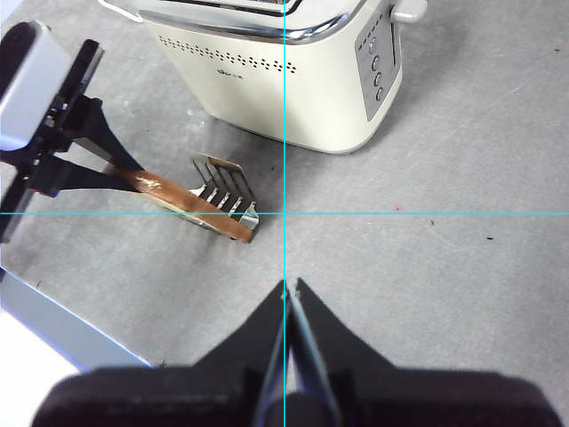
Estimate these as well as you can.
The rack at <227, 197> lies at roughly 48.8 cm from the camera.
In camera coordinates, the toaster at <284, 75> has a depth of 36.7 cm.
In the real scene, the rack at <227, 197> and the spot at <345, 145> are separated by 15.5 cm, point to point.
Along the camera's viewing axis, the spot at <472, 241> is 39.2 cm out.
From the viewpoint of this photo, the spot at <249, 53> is 36.1 cm away.
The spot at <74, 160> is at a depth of 60.3 cm.
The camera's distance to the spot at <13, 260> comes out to 54.6 cm.
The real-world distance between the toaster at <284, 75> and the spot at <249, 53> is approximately 3.7 cm.
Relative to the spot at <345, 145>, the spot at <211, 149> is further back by 9.4 cm.
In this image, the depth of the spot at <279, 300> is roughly 11.0 cm.
